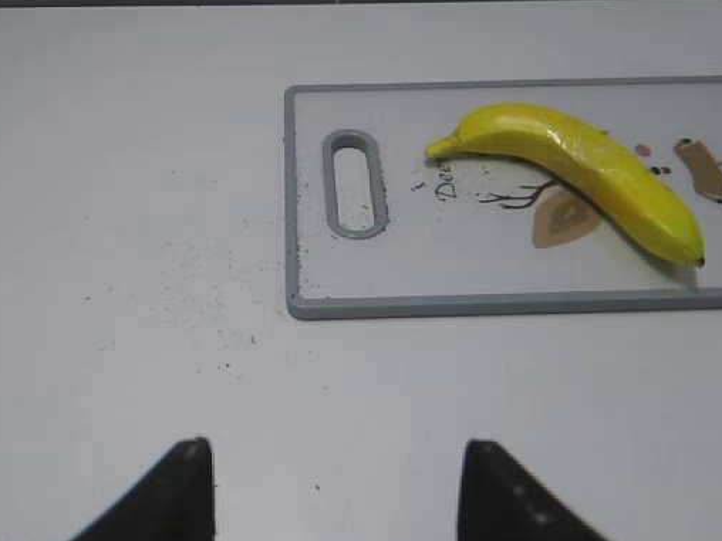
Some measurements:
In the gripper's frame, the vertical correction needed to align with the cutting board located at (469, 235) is 4.0 cm down.
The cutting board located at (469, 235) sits 34.8 cm from the gripper's fingertips.
